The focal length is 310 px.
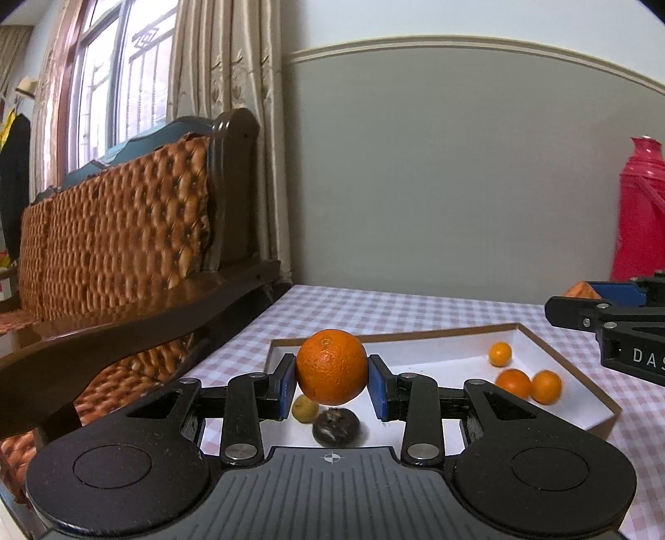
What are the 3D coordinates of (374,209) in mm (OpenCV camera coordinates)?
(88, -163, 644)

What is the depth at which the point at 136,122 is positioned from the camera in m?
1.019

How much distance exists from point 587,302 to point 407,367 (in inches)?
10.21

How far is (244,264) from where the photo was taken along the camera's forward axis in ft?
1.973

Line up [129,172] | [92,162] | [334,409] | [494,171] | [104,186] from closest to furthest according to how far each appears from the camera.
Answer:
[334,409], [494,171], [129,172], [104,186], [92,162]

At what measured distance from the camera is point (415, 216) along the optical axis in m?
0.619

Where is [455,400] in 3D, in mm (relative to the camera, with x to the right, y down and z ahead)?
(39, 37, 90)

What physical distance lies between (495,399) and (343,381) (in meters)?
0.070

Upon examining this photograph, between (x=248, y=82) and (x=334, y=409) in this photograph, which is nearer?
(x=334, y=409)

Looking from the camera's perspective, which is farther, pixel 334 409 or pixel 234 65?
pixel 234 65

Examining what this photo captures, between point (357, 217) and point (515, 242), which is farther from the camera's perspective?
point (357, 217)

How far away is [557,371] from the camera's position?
0.930ft

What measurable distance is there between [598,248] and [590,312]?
0.572m

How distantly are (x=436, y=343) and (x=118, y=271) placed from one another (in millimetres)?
712

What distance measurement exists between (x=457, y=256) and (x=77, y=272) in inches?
41.57

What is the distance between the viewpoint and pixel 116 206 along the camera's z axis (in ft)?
2.123

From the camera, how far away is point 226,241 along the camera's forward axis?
57.3 cm

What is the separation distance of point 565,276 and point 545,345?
13.36 inches

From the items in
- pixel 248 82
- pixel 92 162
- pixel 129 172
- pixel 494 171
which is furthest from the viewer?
pixel 92 162

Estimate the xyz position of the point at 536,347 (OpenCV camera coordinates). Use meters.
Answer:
(0.258, 0.077, 0.327)

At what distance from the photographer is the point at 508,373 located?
284mm

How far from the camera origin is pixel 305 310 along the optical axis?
1.831 ft

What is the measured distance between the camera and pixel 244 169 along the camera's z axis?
59.7 cm
